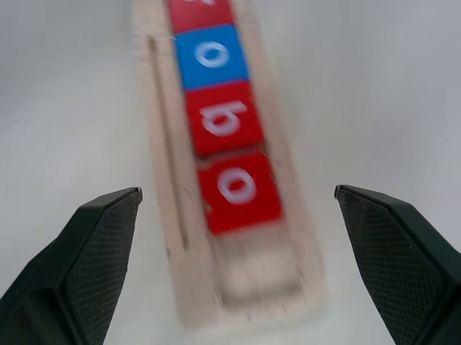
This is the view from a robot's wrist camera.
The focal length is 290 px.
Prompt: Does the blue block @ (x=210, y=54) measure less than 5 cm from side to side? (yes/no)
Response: Yes

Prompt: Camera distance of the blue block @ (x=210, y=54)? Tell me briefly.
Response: Depth: 12.4 cm.

